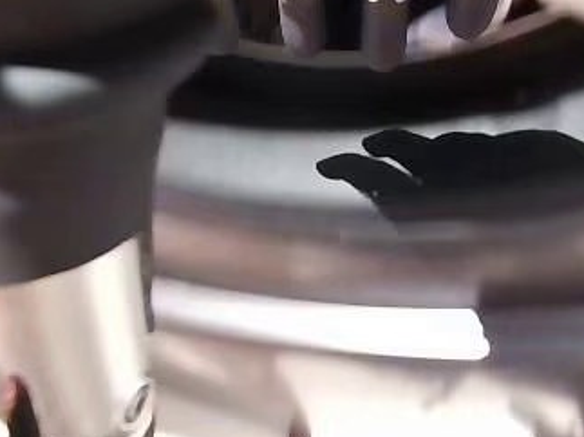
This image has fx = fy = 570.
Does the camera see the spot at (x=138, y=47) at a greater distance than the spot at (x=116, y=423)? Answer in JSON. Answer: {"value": false}
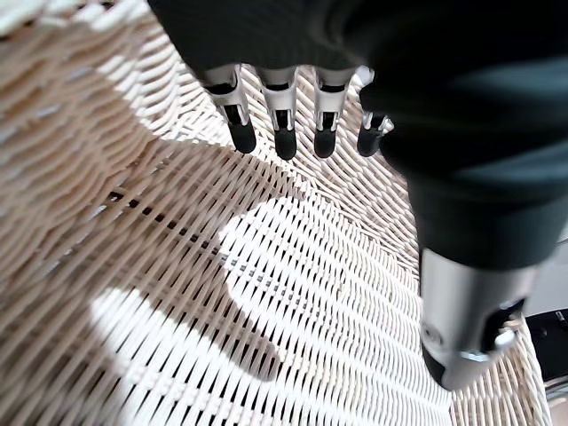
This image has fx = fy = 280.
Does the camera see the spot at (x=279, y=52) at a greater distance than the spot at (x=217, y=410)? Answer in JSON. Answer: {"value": false}
